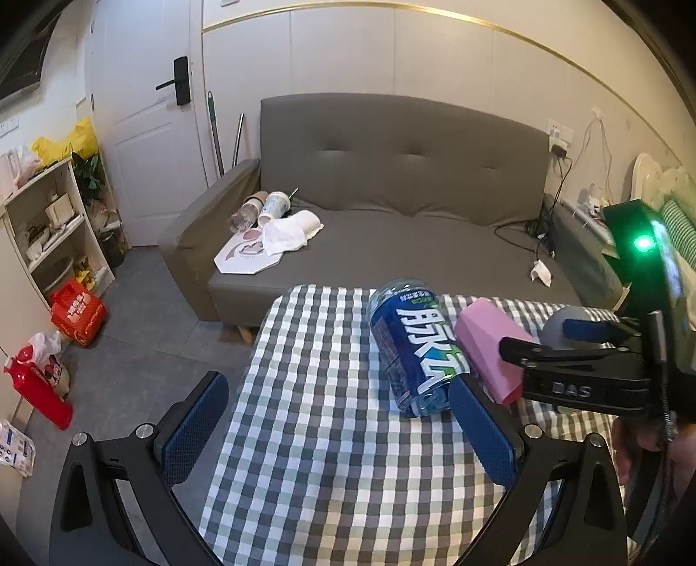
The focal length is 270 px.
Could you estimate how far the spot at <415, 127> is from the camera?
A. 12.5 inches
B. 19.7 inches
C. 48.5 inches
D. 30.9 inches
D
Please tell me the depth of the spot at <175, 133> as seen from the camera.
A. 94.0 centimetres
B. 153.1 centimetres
A
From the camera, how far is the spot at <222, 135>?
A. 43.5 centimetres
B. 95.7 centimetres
B
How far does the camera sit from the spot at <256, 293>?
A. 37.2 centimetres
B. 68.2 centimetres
B
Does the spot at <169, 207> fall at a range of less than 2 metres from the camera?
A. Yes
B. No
A
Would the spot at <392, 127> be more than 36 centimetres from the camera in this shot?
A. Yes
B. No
A
